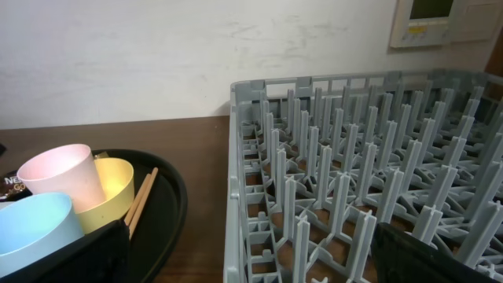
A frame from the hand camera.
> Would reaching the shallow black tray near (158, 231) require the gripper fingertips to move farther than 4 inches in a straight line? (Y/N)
Y
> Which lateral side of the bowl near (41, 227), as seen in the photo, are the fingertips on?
Right
